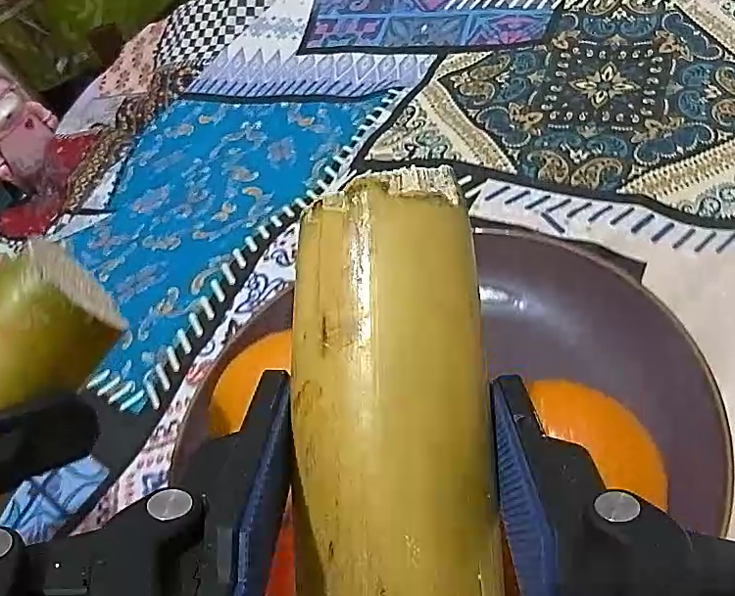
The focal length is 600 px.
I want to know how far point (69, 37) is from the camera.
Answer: 1.268 m
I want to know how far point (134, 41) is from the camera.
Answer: 0.998 m
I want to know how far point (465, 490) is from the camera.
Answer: 0.095 m
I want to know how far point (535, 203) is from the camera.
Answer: 0.268 m
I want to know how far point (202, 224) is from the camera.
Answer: 0.342 m
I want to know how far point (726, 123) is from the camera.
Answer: 0.260 m
